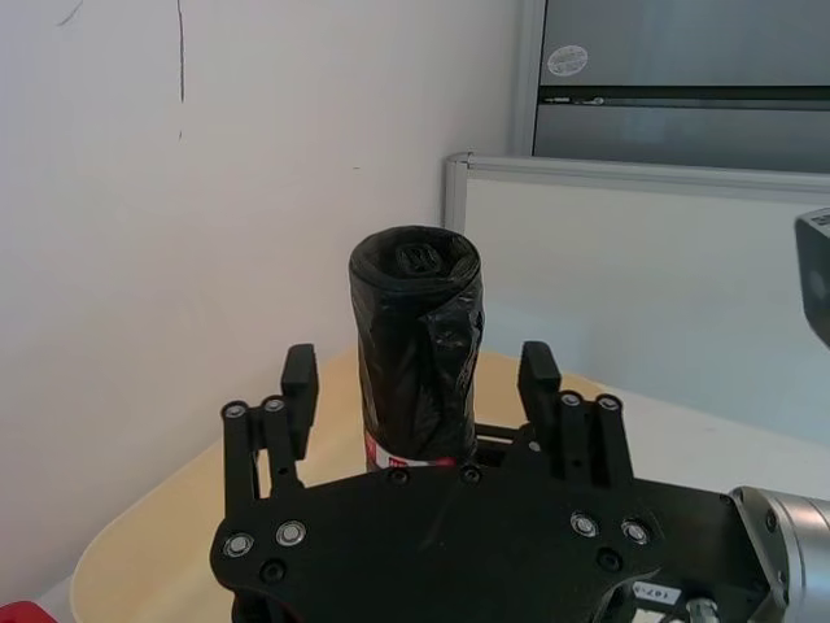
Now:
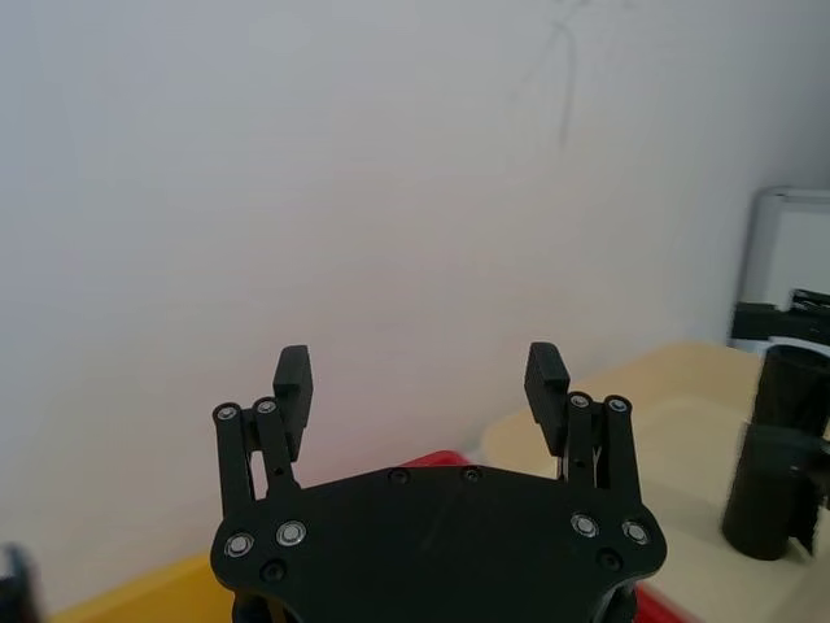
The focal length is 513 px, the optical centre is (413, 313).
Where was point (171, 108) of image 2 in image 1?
out of view
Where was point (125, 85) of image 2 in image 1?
out of view
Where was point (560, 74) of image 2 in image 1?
out of view
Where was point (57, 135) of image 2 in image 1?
out of view
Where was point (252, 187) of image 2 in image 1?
out of view
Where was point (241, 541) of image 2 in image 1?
on the gripper
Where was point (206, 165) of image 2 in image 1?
out of view
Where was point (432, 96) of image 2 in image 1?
out of view
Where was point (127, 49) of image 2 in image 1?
out of view
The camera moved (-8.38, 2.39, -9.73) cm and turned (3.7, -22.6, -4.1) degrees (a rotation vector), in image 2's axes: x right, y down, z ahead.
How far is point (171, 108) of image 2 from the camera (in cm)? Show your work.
Same point in image 1: out of view, so can't triangulate
Depth by eye ≈ 31.3 cm
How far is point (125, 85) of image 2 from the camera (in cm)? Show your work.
Same point in image 1: out of view, so can't triangulate
Depth by eye ≈ 29.5 cm
